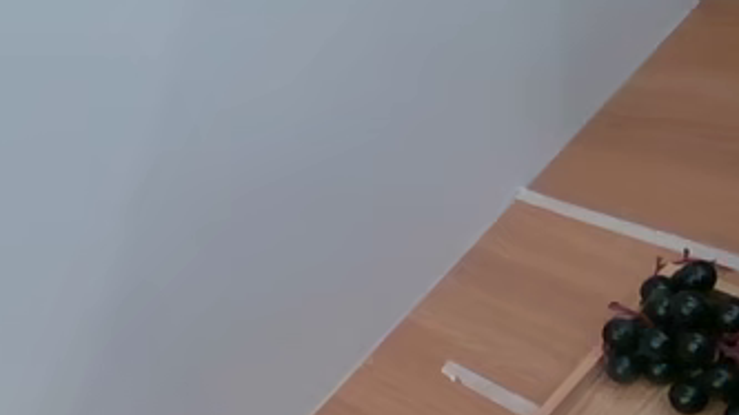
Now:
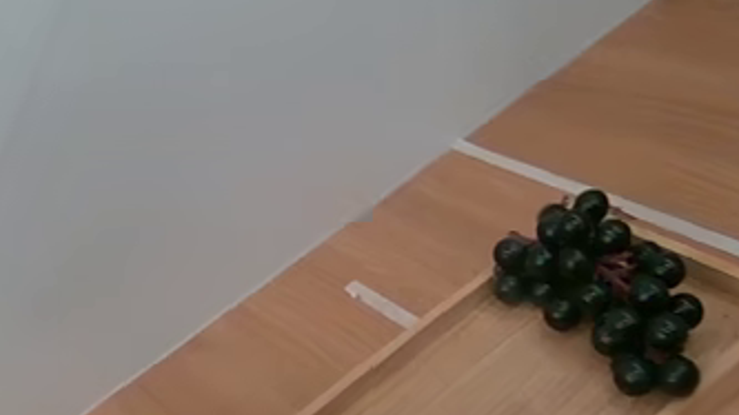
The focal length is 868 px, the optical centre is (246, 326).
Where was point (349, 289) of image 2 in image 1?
[446, 371]
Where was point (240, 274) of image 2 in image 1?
[332, 369]
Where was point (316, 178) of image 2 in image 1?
[394, 262]
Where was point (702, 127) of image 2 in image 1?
out of view
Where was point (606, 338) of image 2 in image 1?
out of view
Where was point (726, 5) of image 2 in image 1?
out of view
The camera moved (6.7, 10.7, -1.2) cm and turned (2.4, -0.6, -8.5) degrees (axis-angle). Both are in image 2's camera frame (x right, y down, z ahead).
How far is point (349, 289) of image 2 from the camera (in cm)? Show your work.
Match in image 1: (446, 371)
Lens distortion: small
With the camera's turn undone = (446, 371) rotated by (-2.4, 0.6, 8.5) degrees = (445, 438)
Shift in y = 438 − 289 = 149 px
Pixels from centre = 438 − 326 = 112 px
Depth = (focal length × move down − pixels from centre × move ahead) ÷ shift = (868 × 10.7 − 112 × (-1.2)) ÷ 149 = (9287.6 − (-134.4)) ÷ 149 = 9422 ÷ 149 = 63.2 cm
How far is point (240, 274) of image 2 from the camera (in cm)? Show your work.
Match in image 1: (332, 369)
Lens distortion: small
With the camera's turn undone = (332, 369) rotated by (-2.4, 0.6, 8.5) degrees = (331, 418)
Shift in y = 418 − 274 = 144 px
Pixels from centre = 418 − 326 = 92 px
Depth = (focal length × move down − pixels from centre × move ahead) ÷ shift = (868 × 10.7 − 92 × (-1.2)) ÷ 144 = (9287.6 − (-110.4)) ÷ 144 = 9398 ÷ 144 = 65.3 cm
